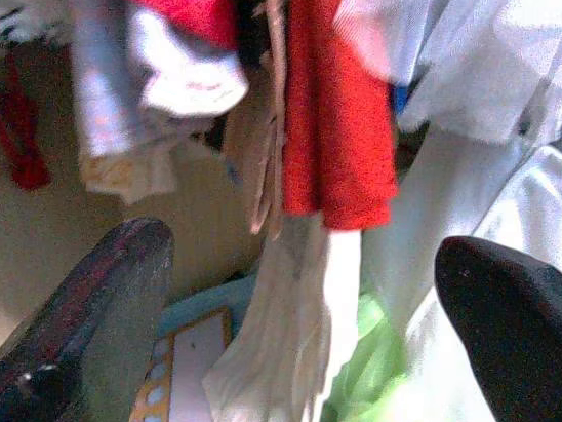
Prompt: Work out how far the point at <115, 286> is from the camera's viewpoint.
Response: 6.9 centimeters

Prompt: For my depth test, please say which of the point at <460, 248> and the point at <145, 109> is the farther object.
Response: the point at <145, 109>

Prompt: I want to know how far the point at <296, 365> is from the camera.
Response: 37.6 centimeters

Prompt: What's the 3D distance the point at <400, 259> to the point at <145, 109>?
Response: 31.9 centimeters

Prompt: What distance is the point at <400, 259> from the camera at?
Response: 41.8 centimeters

